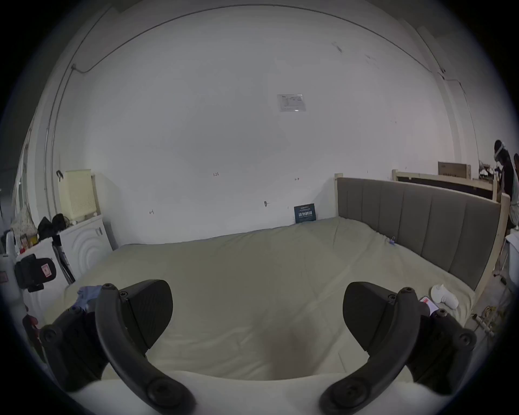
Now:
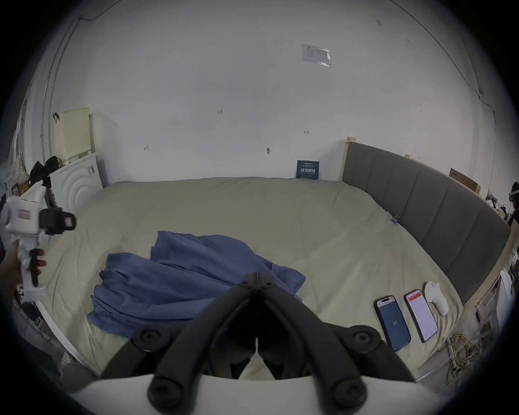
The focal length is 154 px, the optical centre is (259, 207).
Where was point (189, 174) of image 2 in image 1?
[195, 234]
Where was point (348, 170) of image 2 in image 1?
[341, 204]
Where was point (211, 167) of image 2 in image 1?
[215, 226]
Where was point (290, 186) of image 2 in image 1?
[292, 233]
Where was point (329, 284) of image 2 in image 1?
[340, 316]
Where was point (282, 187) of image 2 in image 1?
[285, 236]
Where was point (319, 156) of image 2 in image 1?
[313, 197]
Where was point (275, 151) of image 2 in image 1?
[271, 203]
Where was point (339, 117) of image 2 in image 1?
[324, 157]
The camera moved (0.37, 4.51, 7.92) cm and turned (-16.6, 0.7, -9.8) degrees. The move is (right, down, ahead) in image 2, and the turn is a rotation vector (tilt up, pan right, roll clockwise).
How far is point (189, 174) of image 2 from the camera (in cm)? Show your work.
In image 1: (195, 234)
Lens distortion: too large to triangulate
Depth ≈ 109.1 cm
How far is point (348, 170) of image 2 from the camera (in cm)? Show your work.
In image 1: (341, 204)
Lens distortion: too large to triangulate
Depth ≈ 95.8 cm
